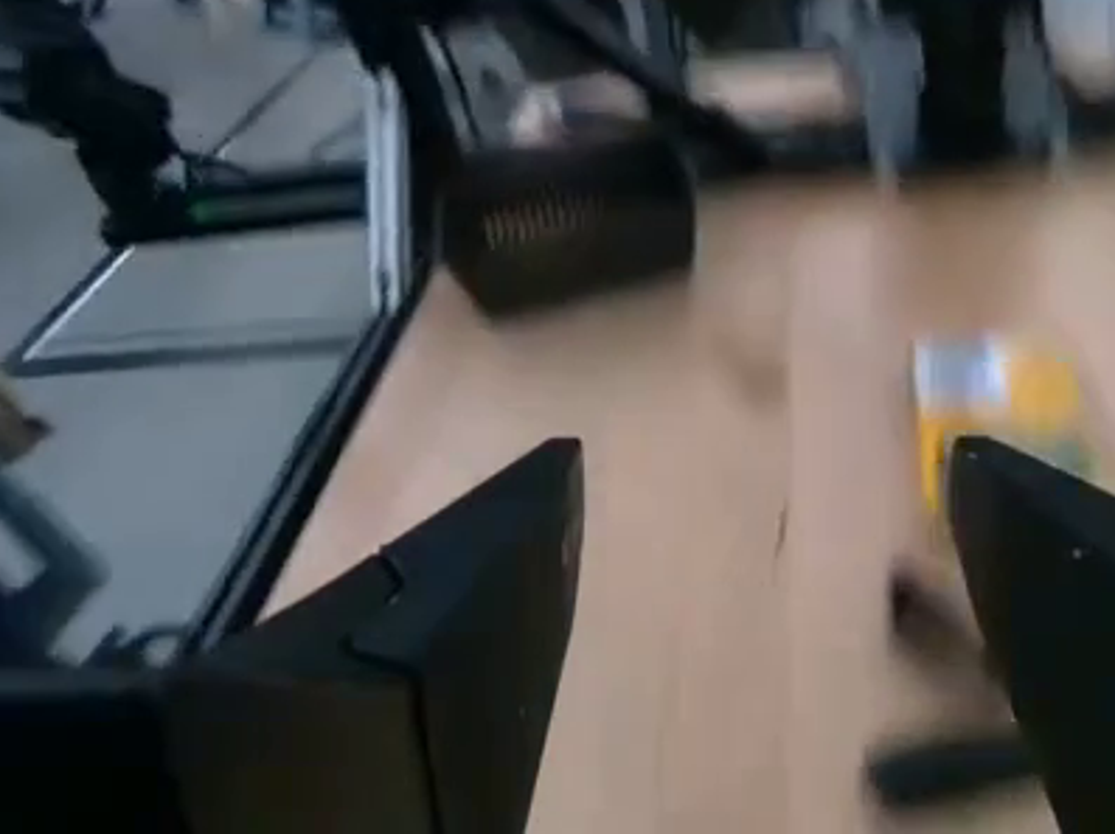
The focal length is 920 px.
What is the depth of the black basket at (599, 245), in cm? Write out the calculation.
Actual span ≈ 15.4 cm
Edges: (442, 240), (692, 209)
Apparent span = √((692 − 442)² + (240 − 209)²) = 252 px
Distance = focal length × actual span / apparent span = 920 × 15.4 / 252 = 56.2 cm
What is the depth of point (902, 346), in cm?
46.9
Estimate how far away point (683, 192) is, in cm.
54.1
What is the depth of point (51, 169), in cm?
309.8
